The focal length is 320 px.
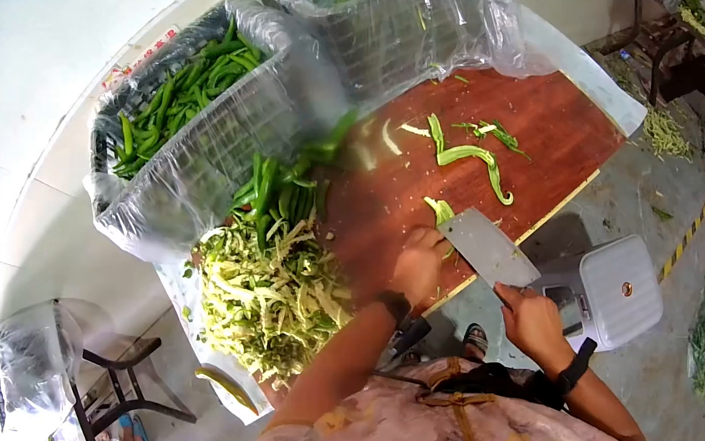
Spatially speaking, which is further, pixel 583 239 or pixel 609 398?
pixel 583 239

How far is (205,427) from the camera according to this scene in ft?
3.881

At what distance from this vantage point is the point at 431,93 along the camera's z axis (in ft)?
2.090

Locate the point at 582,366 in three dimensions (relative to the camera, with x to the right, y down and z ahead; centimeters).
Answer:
(29.8, 18.0, 29.5)

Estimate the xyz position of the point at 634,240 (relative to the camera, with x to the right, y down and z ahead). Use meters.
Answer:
(0.861, 0.026, 0.680)

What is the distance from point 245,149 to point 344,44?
0.839ft

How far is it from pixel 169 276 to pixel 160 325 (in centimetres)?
102.6

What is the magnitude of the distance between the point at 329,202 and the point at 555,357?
46.7 centimetres

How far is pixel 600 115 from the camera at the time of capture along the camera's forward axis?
54.2 centimetres

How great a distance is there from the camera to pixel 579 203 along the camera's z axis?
117.5cm

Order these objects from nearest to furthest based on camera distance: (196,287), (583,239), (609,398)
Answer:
(609,398) < (196,287) < (583,239)

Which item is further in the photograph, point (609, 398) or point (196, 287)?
point (196, 287)

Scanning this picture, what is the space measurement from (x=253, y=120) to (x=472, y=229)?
421 mm

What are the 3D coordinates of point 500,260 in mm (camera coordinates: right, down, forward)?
(240, 61, 470)

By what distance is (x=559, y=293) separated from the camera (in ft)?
3.664

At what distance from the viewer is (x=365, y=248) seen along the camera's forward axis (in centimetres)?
56.9

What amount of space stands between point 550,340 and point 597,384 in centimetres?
9.5

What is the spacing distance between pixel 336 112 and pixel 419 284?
0.394m

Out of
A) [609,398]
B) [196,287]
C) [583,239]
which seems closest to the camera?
[609,398]

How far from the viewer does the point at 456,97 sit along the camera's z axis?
62.7 cm

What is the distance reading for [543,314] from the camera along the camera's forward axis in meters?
0.340

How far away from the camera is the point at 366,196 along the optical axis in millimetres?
594
